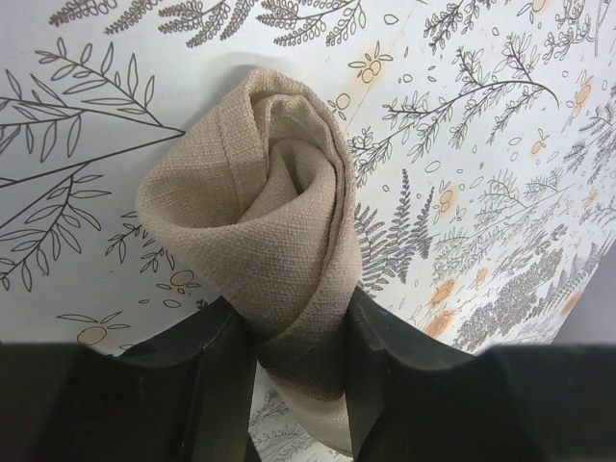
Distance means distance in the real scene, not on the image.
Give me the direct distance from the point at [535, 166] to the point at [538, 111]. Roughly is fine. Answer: ~4 cm
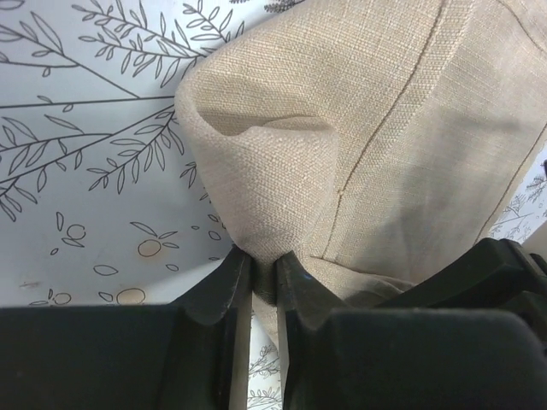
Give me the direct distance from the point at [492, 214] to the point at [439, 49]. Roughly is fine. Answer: ~18 cm
